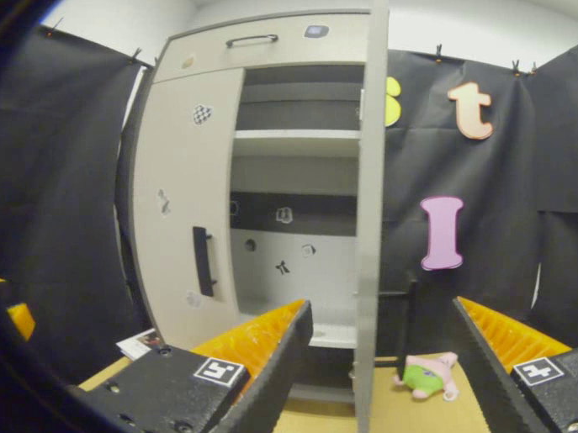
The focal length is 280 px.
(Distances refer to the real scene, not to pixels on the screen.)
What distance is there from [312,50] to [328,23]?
89 mm

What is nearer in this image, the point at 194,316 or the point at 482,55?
the point at 194,316

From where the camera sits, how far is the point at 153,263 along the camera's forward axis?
53.9cm

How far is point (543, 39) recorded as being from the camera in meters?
0.65

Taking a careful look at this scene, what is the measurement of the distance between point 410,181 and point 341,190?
308 mm

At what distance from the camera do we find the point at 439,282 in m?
0.87

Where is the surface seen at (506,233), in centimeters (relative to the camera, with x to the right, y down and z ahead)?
(81.5, 8.9, 78.3)

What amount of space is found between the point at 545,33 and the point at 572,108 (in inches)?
33.69

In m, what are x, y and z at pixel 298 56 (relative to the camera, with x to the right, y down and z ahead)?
(-0.008, -0.337, 0.430)

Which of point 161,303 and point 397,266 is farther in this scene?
point 397,266

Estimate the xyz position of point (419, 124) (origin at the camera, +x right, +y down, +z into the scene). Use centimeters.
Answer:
(46.6, -39.2, 85.9)

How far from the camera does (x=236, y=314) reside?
512 mm

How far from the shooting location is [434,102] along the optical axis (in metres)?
0.84

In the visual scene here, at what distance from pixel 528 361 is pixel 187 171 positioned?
547mm

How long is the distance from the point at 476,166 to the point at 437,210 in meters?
0.25

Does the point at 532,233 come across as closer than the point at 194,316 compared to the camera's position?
No

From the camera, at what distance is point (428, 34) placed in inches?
34.29

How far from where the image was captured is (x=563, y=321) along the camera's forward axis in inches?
20.92

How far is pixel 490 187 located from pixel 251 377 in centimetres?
106.1

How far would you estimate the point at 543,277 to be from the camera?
0.69 metres

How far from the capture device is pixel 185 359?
3.29 inches
